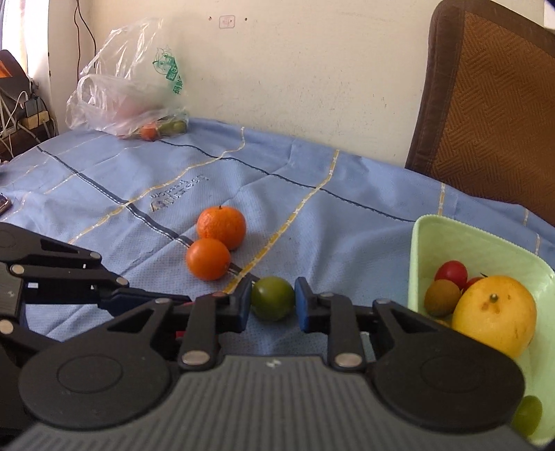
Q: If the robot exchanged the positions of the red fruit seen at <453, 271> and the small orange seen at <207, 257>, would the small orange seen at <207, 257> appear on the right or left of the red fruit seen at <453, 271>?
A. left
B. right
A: B
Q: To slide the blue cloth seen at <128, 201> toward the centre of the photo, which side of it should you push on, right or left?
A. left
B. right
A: A
